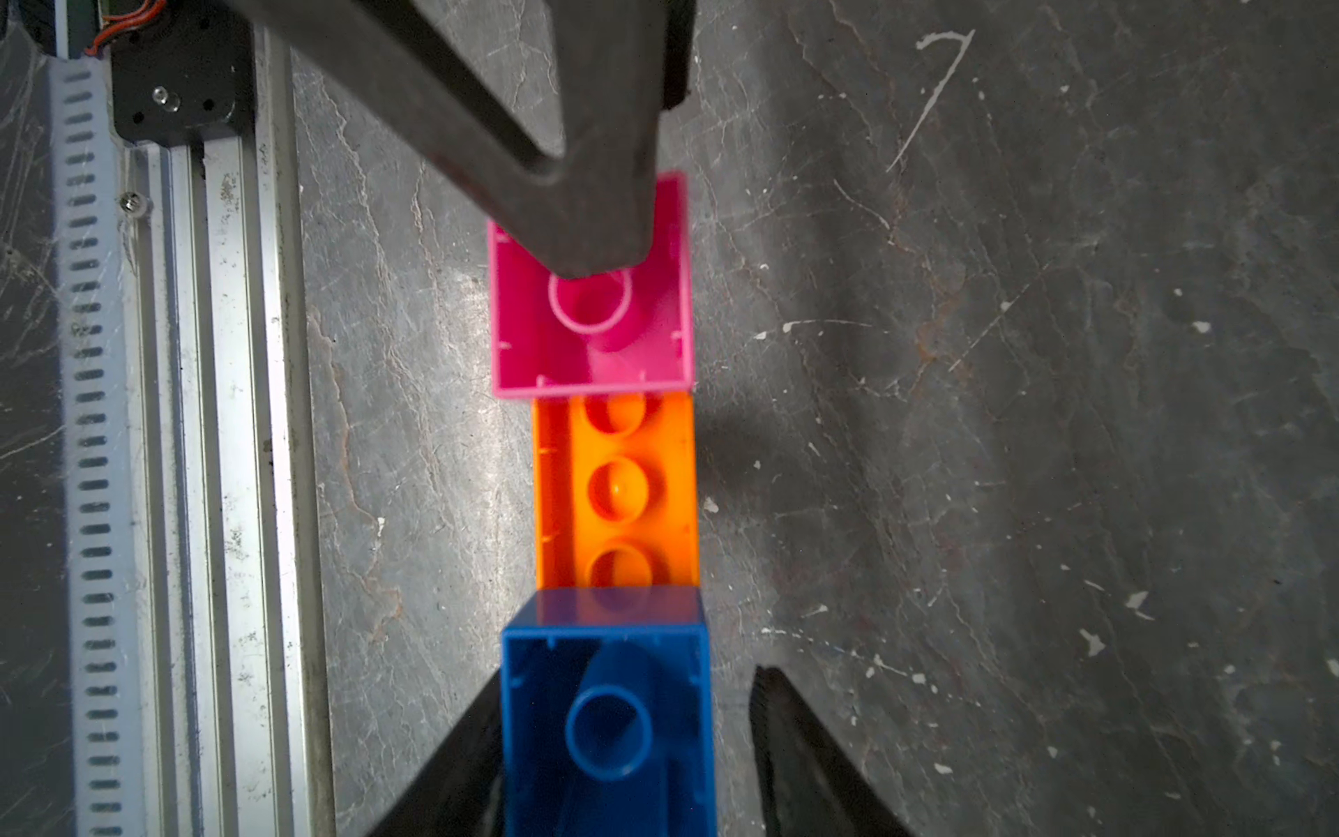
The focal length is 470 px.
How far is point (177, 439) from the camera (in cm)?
24.5
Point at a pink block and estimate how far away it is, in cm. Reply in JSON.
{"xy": [593, 335], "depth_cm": 7.8}
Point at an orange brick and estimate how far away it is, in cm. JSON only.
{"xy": [616, 469], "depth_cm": 8.9}
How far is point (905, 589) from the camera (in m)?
0.209
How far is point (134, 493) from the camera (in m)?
0.245
